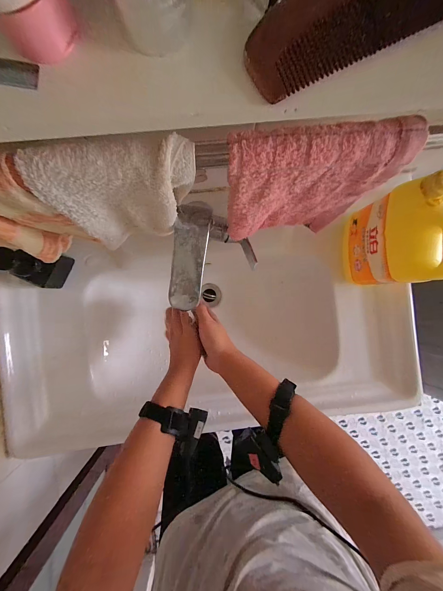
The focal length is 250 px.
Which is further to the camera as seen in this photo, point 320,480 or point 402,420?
point 402,420

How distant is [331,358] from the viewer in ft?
1.732

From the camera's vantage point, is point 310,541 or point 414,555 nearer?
point 414,555

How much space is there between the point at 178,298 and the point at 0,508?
0.513 meters

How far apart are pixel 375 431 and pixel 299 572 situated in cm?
112.3

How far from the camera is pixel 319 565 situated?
1.143 feet

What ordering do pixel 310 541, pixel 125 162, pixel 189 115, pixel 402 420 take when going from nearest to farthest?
pixel 189 115
pixel 125 162
pixel 310 541
pixel 402 420

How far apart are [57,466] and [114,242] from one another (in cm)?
59.9

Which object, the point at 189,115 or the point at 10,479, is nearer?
the point at 189,115

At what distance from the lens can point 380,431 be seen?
120.7 centimetres

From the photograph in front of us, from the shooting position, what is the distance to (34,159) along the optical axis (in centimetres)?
19.1

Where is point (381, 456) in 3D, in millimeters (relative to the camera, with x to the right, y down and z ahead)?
(757, 759, 1182)

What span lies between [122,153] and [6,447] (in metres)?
0.572

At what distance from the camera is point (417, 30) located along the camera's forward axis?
138mm

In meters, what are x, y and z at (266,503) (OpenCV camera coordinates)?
(0.080, 0.366, 0.442)

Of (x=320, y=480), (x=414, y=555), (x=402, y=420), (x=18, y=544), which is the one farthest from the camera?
(x=402, y=420)

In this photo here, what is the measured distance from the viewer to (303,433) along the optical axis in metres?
0.342

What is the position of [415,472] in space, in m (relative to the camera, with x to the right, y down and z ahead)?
(0.914, 0.834, 1.182)

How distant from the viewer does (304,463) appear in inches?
12.97

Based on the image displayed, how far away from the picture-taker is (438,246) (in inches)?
12.77

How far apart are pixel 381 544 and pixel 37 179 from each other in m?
0.478

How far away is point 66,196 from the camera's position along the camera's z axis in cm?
21.8

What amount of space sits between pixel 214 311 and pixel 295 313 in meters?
0.197
